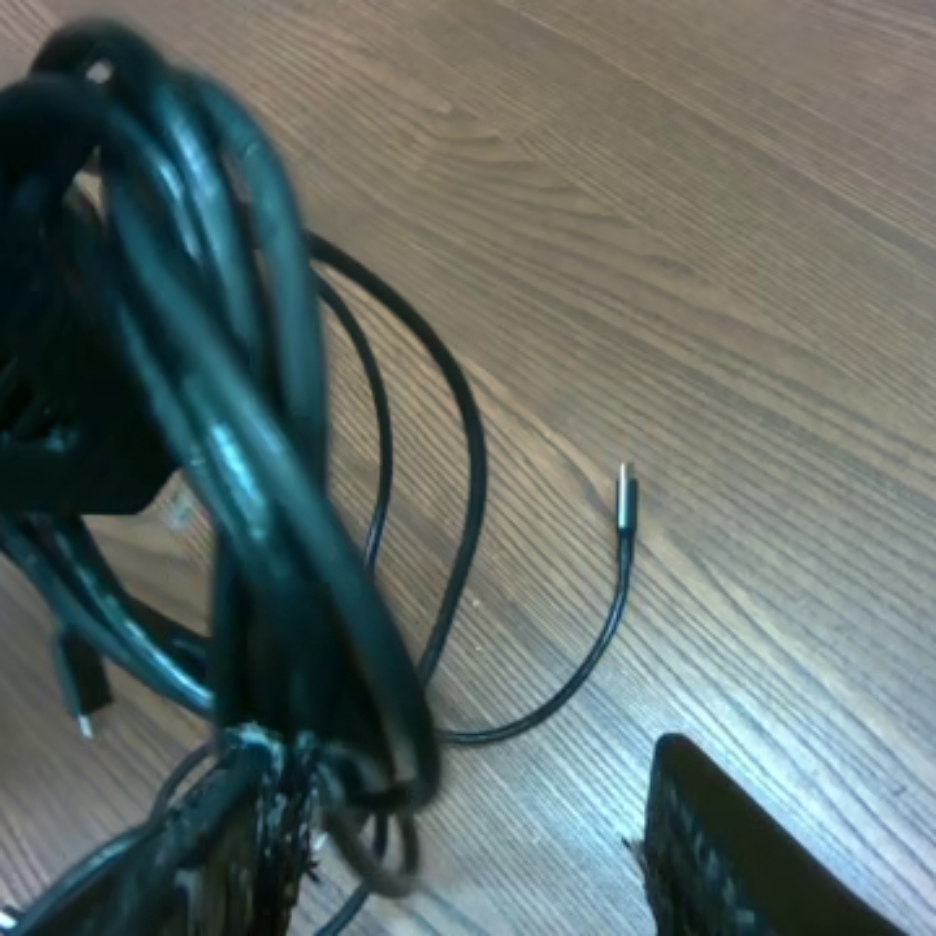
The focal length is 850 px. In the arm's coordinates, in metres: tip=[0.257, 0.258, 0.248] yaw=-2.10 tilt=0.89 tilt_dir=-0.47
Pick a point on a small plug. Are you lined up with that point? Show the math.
Small plug: pixel (627, 469)
Going straight down, the gripper lands at: (540, 851)
Offset right in the picture: about 0.043 m
Offset up in the picture: about 0.162 m
Picture right, in the arm's axes = (cos(yaw), sin(yaw)) = (cos(-2.10), sin(-2.10)) = (-0.505, -0.863)
Picture up, in the arm's axes = (-sin(yaw), cos(yaw)) = (0.863, -0.505)
Move = offset right * picture right + offset up * picture up = 0.043 * (-0.505, -0.863) + 0.162 * (0.863, -0.505) = (0.118, -0.119) m
Target = tip + move = (0.257, 0.258) + (0.118, -0.119) = (0.375, 0.139) m
Length of the move = sqrt(0.118^2 + (-0.119)^2) = 0.168 m
Lined up (within 0.02 m)? 0.168 >= 0.02, so no
